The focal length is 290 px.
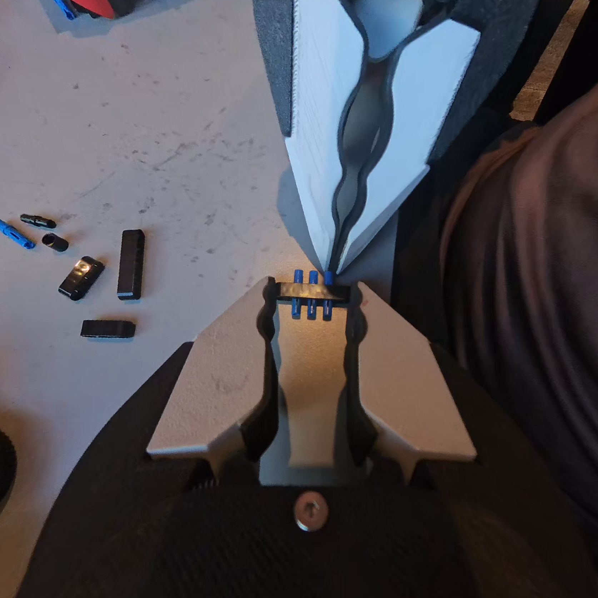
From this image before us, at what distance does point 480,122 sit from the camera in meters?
0.280

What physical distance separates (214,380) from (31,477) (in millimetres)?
127

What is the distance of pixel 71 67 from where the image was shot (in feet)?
0.665

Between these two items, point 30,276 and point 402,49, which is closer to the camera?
point 402,49

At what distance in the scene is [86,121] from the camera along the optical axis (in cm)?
19.0

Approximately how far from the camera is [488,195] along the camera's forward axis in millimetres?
205

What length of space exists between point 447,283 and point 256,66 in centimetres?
20.6

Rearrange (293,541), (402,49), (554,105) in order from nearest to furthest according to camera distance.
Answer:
(293,541) → (402,49) → (554,105)

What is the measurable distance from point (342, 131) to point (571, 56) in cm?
37.9

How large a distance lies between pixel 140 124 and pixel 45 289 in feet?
0.369

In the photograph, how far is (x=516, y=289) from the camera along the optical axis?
16.4 cm

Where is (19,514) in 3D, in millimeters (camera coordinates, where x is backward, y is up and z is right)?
(-132, -96, -123)

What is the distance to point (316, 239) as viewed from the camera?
142mm

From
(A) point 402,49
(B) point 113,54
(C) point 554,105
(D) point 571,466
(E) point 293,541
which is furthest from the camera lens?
(C) point 554,105

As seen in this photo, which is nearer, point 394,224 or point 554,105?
point 394,224

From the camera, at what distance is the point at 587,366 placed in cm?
13.1

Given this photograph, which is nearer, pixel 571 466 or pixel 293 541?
pixel 293 541

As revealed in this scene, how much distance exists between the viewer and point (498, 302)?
17.3 cm

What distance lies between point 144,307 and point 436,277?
213 mm

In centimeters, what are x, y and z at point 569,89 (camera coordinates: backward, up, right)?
(-32.1, 23.9, 31.1)

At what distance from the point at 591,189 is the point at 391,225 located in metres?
0.099

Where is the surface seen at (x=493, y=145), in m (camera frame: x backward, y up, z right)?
(-0.267, 0.144, 0.185)

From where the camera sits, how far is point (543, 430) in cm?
15.9
